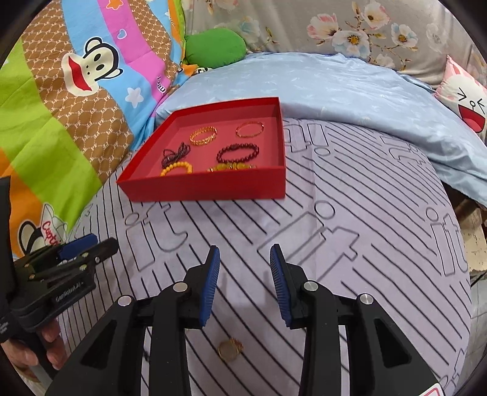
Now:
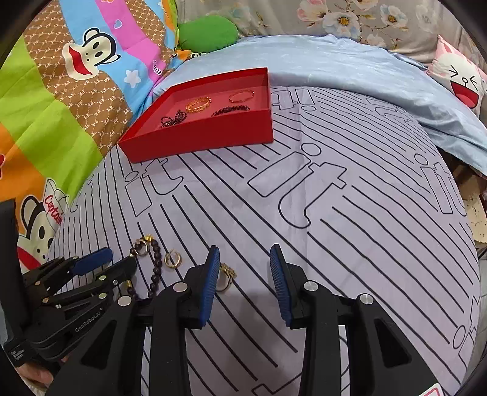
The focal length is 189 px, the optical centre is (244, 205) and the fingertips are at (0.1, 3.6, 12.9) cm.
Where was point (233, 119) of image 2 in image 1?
[244, 175]
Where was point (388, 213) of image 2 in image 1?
[394, 284]
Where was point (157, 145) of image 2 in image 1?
[159, 190]
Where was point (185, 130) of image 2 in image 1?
[190, 181]
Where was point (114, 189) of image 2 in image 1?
[114, 230]
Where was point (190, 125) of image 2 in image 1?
[195, 177]
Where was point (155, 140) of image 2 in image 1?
[156, 185]
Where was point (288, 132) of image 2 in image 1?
[300, 184]
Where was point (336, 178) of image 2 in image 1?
[347, 247]
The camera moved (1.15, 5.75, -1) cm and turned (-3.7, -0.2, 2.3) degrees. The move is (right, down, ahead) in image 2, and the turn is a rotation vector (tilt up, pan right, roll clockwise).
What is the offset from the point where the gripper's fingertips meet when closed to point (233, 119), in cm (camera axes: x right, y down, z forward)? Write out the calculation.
In image 1: (244, 175)
Lens distortion: too large to triangulate
Depth ≈ 20.9 cm
Right of the camera ≈ -1.3 cm
Down from the camera ≈ -10.1 cm
Offset = (right, down, depth) − fingertips = (-1.3, -10.1, 20.9) − (0.1, 3.6, 12.9) = (-1.4, -13.7, 8.0) cm
Is that point where the fingertips would close? no
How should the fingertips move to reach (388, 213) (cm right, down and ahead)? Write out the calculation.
In image 1: (394, 284)
Lens distortion: too large to triangulate
Depth ≈ 14.7 cm
Right of the camera ≈ 14.4 cm
Down from the camera ≈ 0.8 cm
Offset = (right, down, depth) − fingertips = (14.4, 0.8, 14.7) − (0.1, 3.6, 12.9) = (14.3, -2.8, 1.8) cm
Is that point where the fingertips would close? no
